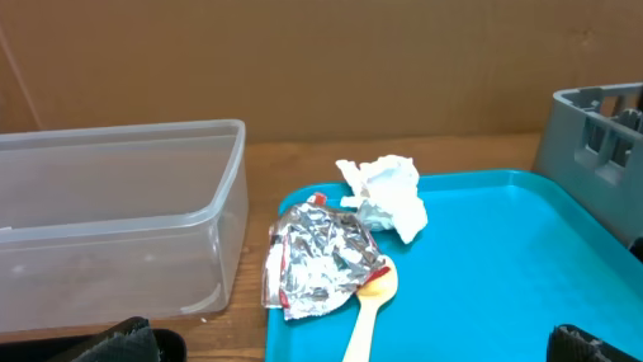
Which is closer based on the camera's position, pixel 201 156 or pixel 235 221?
pixel 235 221

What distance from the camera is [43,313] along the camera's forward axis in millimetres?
312

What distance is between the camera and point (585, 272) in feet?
1.084

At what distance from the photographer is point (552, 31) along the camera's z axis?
0.534 metres

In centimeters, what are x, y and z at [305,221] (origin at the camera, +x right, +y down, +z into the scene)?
(-1.3, 3.3, 33.8)

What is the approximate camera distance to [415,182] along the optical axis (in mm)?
395

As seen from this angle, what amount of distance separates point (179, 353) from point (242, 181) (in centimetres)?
16.5

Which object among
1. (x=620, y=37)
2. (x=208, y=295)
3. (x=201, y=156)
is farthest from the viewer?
(x=620, y=37)

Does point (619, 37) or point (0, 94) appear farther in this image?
point (0, 94)

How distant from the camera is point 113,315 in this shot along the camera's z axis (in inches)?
12.58

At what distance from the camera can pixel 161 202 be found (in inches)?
17.75

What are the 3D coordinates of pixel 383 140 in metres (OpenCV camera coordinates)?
(0.093, -0.060, 0.607)

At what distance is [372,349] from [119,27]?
0.525 metres

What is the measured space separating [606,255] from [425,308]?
0.178 meters

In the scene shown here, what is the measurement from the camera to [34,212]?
456mm

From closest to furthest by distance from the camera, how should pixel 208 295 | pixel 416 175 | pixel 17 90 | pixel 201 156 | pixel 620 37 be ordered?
pixel 208 295
pixel 416 175
pixel 201 156
pixel 620 37
pixel 17 90

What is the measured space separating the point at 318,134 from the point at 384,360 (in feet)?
1.325

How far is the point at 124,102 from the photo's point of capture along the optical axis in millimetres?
620

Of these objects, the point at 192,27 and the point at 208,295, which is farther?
the point at 192,27

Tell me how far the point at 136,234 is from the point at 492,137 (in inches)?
19.77

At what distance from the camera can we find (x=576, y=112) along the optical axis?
396mm

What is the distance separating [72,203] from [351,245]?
31.7cm

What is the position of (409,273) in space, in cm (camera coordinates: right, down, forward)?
(7.5, 7.9, 34.6)
